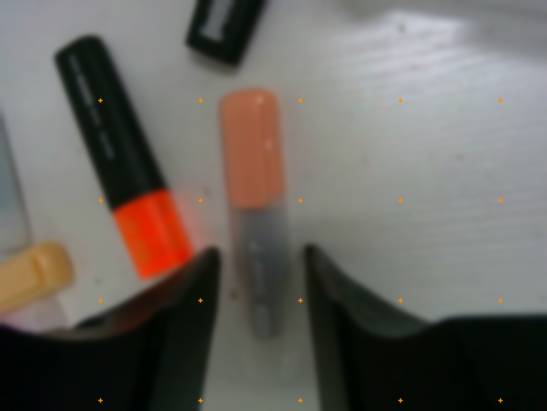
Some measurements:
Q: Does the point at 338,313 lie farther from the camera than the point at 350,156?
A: no
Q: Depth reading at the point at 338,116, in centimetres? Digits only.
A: 14.5
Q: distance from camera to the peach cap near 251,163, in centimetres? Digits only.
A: 14.4
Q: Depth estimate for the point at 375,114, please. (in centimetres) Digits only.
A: 14.3
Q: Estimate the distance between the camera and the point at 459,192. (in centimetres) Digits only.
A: 13.8
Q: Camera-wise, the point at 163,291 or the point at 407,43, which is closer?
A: point at 163,291
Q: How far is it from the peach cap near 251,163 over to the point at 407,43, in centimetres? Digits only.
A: 7.5
